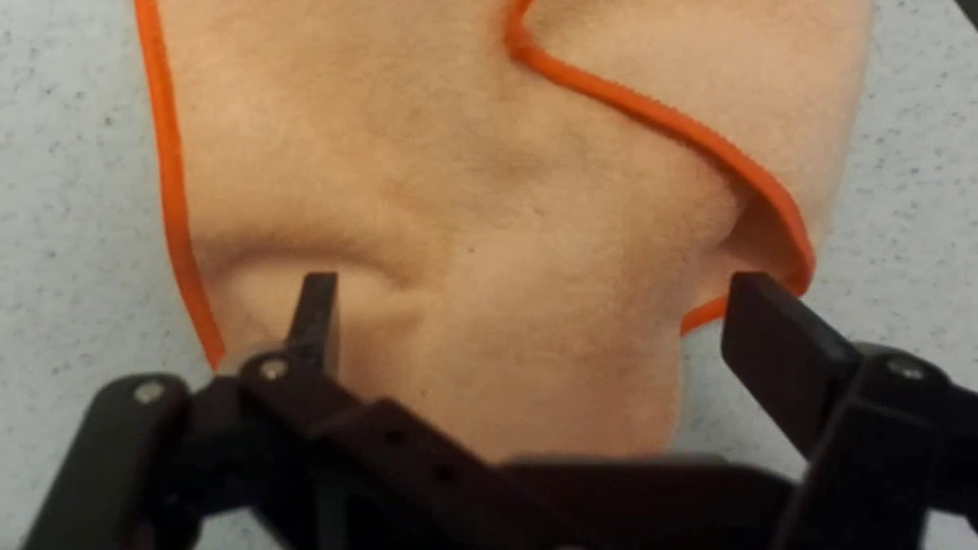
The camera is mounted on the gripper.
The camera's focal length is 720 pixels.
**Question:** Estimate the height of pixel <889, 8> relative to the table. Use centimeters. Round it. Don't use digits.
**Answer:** zero centimetres

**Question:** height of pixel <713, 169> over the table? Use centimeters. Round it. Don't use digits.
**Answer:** three centimetres

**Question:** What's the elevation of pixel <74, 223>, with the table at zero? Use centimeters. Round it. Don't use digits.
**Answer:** zero centimetres

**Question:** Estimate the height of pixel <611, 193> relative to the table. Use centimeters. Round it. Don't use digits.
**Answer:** three centimetres

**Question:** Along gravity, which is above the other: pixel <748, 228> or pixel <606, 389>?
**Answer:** pixel <606, 389>

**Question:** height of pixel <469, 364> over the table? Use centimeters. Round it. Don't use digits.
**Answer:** three centimetres

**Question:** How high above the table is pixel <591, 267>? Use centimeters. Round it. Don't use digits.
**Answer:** three centimetres

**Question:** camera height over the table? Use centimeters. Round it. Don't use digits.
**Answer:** twenty centimetres

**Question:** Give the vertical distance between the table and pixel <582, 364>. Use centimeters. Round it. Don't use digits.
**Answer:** four centimetres

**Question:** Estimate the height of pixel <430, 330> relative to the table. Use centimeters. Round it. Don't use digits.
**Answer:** two centimetres

